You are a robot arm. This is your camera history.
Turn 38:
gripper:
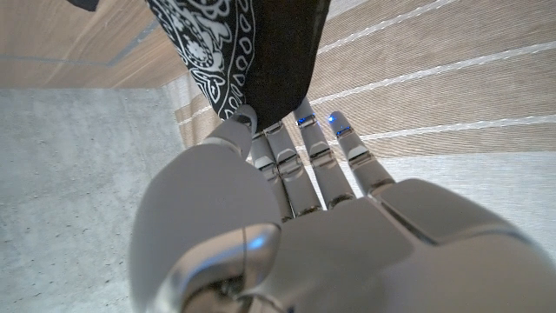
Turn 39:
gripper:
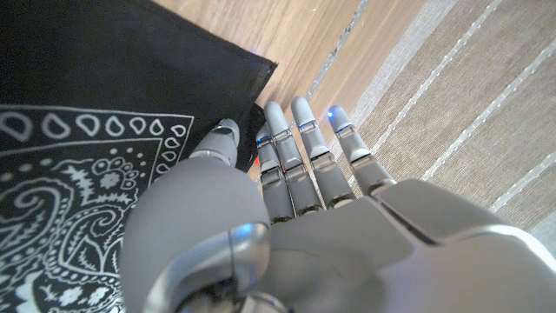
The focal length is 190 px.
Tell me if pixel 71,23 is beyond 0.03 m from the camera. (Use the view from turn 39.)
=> yes
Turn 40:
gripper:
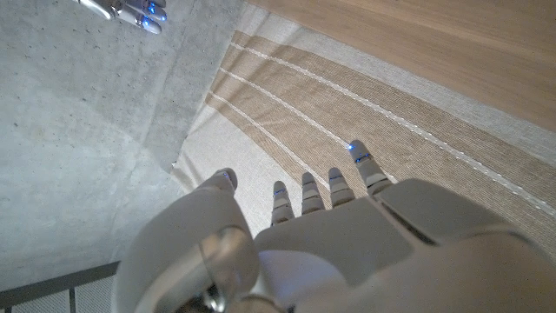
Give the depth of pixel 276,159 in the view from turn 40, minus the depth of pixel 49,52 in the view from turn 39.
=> 0.601 m
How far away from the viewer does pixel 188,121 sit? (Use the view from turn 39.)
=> 0.114 m
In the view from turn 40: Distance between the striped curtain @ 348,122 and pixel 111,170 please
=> 0.979 m
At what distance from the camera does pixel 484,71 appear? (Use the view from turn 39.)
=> 0.360 m
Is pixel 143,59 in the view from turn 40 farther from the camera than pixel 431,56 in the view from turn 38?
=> yes
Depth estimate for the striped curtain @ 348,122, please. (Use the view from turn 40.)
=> 0.528 m
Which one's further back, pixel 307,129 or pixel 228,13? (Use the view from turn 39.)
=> pixel 307,129
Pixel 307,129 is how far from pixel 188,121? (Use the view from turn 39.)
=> 0.080 m
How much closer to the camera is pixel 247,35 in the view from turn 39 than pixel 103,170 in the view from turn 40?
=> 0.715 m
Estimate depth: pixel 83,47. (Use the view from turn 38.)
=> 0.414 m
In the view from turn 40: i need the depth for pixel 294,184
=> 0.603 m
